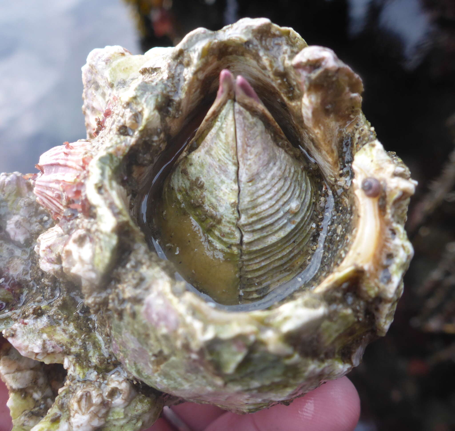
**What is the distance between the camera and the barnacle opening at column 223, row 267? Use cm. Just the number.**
9.2

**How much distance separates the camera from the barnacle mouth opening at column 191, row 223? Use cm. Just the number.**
9.4

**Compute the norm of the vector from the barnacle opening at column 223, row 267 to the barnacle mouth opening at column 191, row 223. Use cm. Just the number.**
1.0

